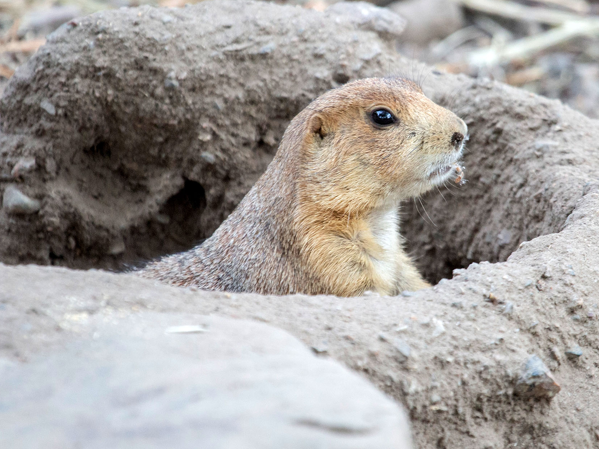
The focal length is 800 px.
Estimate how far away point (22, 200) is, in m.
5.117
